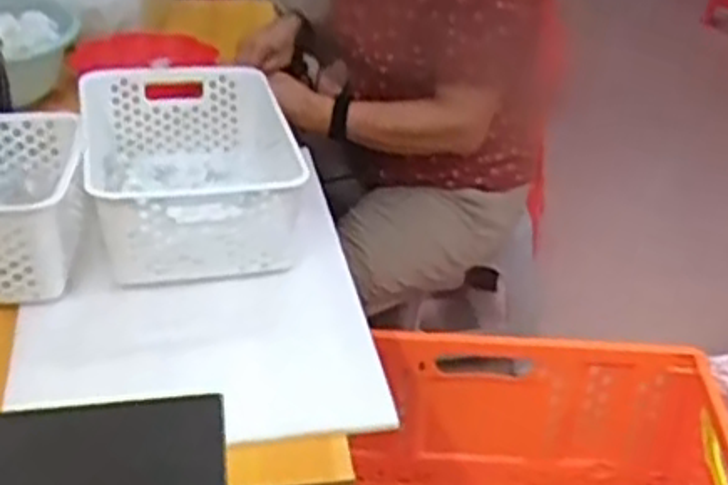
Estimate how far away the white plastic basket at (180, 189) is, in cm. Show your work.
Opposite edges: (84, 175), (310, 175)
True span ≈ 25.4 cm
Apparent span = 310 - 84 = 226 px
Focal length ≈ 940 px
Distance from the camera = focal length * true span / apparent span = 940 * 25.4 / 226 = 105.6 cm
